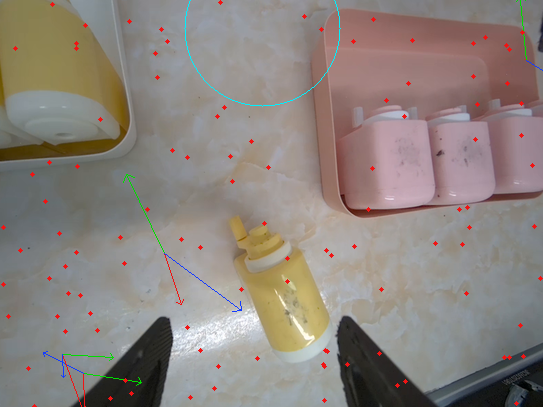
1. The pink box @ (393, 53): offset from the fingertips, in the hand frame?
Right: 16.2 cm, up: 11.0 cm, forward: 25.2 cm
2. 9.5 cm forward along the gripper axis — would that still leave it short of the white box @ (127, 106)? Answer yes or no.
Yes
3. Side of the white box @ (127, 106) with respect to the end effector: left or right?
Left
